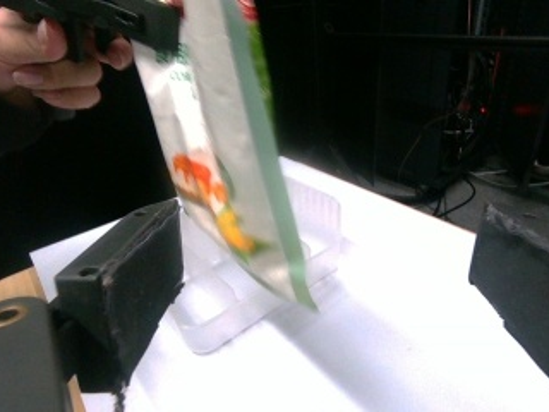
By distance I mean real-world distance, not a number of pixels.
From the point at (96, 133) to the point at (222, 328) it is 100.7cm.
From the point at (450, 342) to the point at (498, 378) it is 5.1cm.
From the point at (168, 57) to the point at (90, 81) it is 8.6cm.
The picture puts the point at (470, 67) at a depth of 168.3cm.
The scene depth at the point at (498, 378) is 33.2cm.
